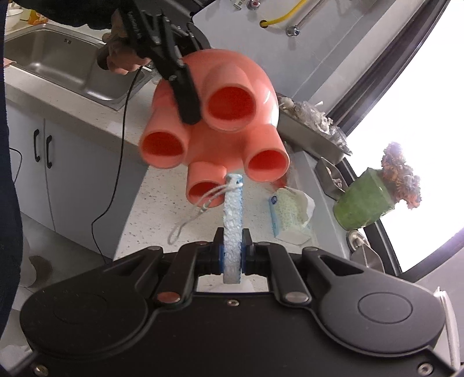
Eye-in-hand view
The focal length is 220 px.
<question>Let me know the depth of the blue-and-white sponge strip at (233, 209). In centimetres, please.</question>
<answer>Roughly 11.5 centimetres from the viewpoint.</answer>
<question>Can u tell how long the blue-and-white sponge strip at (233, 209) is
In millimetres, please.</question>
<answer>around 61 millimetres</answer>
